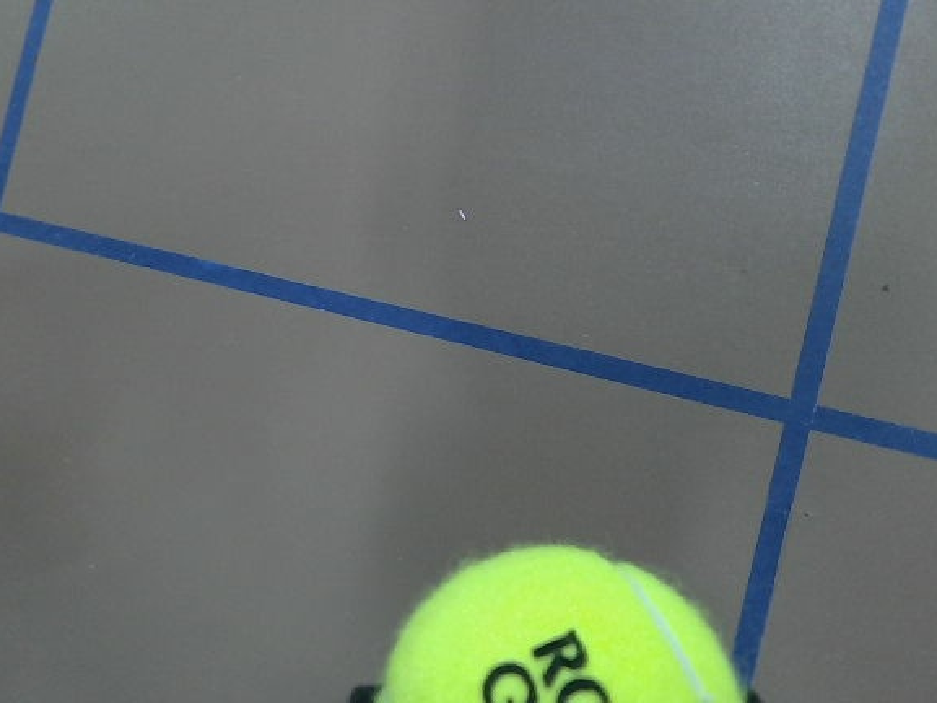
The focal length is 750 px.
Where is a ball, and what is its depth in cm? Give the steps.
Position in the image: (537, 622)
Edges: (405, 624), (708, 624)
Apparent span = 708 - 405 = 303 px
Actual span: about 4.7 cm
Depth = focal length * actual span / apparent span = 750 * 4.7 / 303 = 11.6 cm
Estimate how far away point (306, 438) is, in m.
0.339
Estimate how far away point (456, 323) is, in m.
0.330
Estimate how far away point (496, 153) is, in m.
0.334
